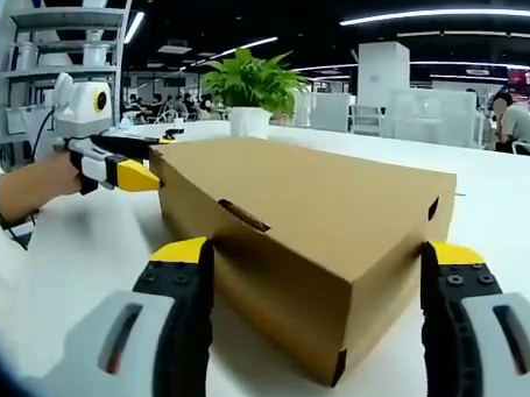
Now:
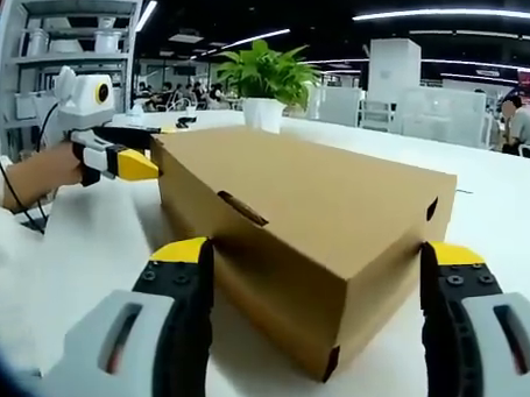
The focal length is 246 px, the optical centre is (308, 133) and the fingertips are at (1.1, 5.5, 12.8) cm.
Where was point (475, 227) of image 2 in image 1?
[475, 227]
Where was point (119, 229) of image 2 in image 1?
[118, 241]
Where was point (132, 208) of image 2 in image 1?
[132, 221]
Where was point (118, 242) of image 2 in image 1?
[117, 253]
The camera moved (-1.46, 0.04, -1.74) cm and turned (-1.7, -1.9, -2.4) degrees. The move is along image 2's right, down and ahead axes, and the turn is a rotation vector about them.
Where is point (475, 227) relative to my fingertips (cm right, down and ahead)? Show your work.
In image 1: (475, 227)
Lens distortion: too large to triangulate
Depth ~ 24.9 cm
Right of the camera ~ 21.9 cm
Down from the camera ~ 12.3 cm
Offset = (right, down, depth) - fingertips = (21.9, 12.3, 24.9) - (1.1, 5.5, 12.8) = (20.8, 6.8, 12.1) cm
Would closing now pinch that exact spot? no
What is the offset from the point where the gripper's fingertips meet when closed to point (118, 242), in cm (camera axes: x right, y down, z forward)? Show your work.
In image 1: (117, 253)
Lens distortion: too large to triangulate
Depth ~ 17.3 cm
Right of the camera ~ -19.2 cm
Down from the camera ~ 11.1 cm
Offset = (right, down, depth) - fingertips = (-19.2, 11.1, 17.3) - (1.1, 5.5, 12.8) = (-20.3, 5.6, 4.5) cm
Would closing now pinch that exact spot? no
